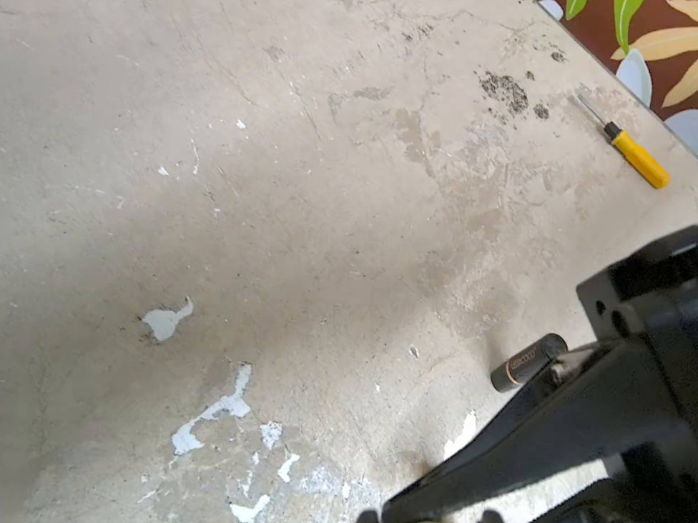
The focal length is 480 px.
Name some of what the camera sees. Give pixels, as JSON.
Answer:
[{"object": "black tube", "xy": [528, 363]}]

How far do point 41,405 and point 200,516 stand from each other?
10.9 cm

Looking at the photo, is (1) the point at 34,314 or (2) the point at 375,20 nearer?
(1) the point at 34,314

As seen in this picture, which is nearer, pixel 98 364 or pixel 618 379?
pixel 618 379

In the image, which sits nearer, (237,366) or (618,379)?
(618,379)

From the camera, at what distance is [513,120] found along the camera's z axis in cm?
48.4

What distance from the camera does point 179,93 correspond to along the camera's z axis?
0.425 metres

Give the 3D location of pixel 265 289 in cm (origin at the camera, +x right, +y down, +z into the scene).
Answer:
(-5.5, 1.9, 36.3)

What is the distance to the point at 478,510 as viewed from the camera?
31.2 cm

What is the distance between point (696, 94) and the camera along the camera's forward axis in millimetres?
543

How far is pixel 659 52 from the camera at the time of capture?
21.87 inches

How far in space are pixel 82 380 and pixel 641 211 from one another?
19.68 inches

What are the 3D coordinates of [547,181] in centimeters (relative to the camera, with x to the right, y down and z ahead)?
(20.2, -7.6, 45.6)

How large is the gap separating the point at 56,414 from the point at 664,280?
0.325 m

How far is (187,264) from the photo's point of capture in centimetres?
36.2

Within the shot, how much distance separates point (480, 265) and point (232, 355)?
0.681ft

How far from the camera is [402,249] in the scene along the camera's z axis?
396 millimetres

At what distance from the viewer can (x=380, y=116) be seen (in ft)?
1.487
